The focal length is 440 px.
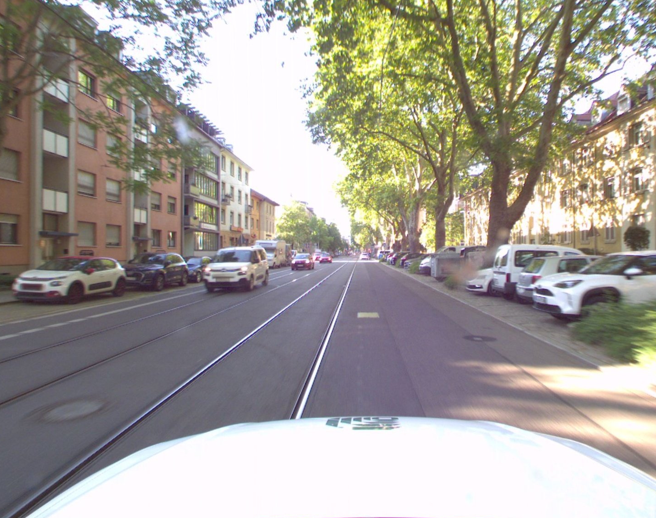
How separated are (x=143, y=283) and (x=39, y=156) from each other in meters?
9.44

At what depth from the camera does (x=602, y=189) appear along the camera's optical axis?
100 feet

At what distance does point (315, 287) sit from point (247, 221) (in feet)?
151

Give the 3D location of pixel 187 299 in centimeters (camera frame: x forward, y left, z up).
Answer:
(1500, 454, -130)

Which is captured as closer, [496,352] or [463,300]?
[496,352]

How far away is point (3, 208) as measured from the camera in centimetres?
2051

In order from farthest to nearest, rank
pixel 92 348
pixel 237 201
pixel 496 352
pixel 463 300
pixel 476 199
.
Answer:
pixel 476 199
pixel 237 201
pixel 463 300
pixel 92 348
pixel 496 352

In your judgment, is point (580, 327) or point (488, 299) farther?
point (488, 299)

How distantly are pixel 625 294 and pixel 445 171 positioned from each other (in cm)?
2447

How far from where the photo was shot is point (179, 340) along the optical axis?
8.02m

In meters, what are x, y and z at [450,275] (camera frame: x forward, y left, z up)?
(19.12, -5.46, -0.70)

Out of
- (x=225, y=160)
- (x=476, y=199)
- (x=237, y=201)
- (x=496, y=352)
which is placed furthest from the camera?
(x=476, y=199)

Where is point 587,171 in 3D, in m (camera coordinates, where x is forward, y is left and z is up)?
(32.77, -20.13, 6.64)

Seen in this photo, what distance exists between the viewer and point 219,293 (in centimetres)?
1670

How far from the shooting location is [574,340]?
292 inches

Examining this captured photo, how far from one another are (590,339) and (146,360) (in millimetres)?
6955

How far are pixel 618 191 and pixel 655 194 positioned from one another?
4.01 m

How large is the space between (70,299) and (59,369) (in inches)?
364

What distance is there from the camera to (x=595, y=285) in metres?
8.42

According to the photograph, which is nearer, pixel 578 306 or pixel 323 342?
pixel 323 342

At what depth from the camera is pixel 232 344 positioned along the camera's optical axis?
747 cm

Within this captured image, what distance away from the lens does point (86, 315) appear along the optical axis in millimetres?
11838

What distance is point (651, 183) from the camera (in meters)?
25.0
